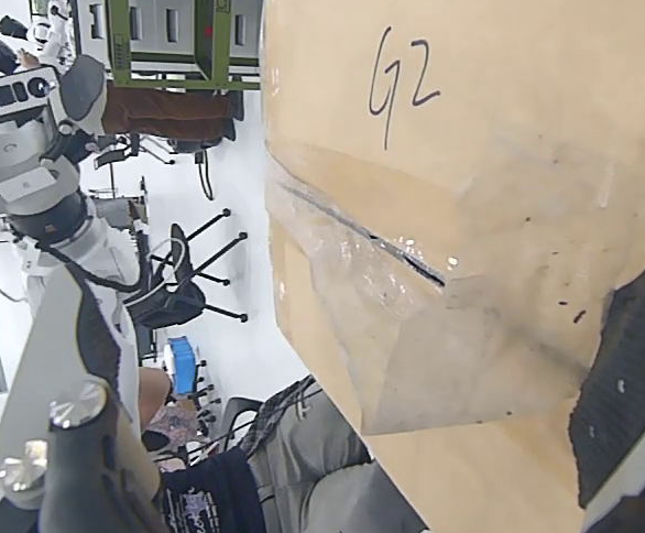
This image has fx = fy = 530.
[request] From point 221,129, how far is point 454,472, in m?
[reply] 3.296 metres
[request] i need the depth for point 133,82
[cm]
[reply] It's 167.2 centimetres away.
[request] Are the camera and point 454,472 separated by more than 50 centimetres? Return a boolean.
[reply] False
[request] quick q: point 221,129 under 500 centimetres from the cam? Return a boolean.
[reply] True
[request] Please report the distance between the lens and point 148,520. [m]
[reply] Point 148,520 sits about 0.078 metres away.
